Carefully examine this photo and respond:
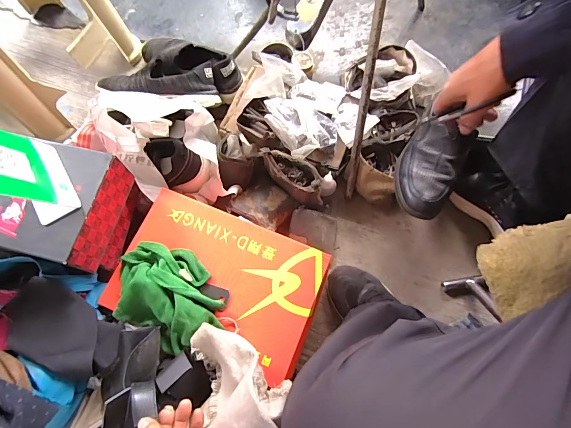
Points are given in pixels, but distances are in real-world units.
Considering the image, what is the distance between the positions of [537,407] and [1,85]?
33.88 inches

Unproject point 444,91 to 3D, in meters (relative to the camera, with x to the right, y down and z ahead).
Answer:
(0.209, -0.162, 0.473)

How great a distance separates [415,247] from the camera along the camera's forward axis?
70.0 cm

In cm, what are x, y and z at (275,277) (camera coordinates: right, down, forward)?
(-1.8, 10.3, 56.4)

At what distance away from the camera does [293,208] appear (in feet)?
2.227

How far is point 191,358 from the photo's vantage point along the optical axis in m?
0.485

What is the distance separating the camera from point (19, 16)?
0.884 meters

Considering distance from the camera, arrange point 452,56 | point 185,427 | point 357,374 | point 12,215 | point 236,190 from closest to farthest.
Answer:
point 357,374, point 185,427, point 12,215, point 236,190, point 452,56

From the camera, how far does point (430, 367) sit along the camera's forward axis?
0.713ft

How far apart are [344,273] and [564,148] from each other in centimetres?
38.2

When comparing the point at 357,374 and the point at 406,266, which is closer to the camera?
the point at 357,374

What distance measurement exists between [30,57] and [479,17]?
43.21 inches

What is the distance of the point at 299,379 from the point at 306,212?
409mm

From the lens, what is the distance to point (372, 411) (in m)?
0.189

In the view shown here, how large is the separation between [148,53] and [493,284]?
83.7 centimetres

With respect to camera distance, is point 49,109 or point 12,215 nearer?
point 12,215

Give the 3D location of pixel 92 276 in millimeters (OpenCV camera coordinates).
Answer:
(-299, 96, 525)

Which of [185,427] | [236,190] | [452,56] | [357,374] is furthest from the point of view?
[452,56]

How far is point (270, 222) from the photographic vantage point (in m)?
0.655

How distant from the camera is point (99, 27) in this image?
73.2 cm

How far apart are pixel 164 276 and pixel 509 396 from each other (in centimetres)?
43.2

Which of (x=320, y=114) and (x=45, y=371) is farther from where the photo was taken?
(x=320, y=114)

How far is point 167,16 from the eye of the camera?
2.958 ft
